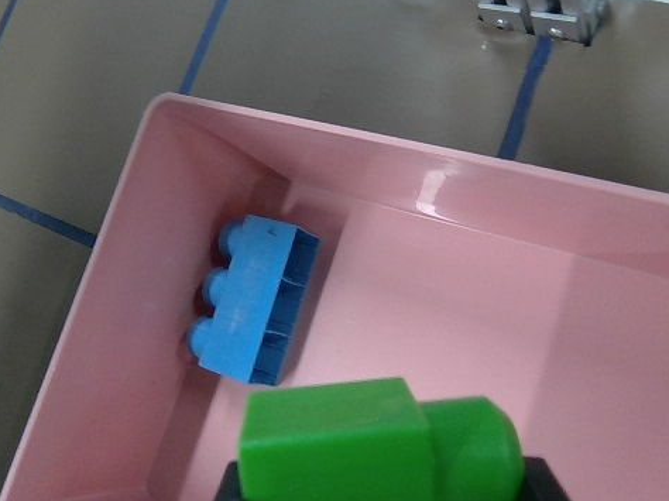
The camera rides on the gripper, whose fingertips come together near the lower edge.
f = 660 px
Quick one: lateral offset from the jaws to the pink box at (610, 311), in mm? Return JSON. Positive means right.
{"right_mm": 128}
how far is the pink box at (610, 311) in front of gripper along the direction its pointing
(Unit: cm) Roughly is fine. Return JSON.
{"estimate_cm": 18}
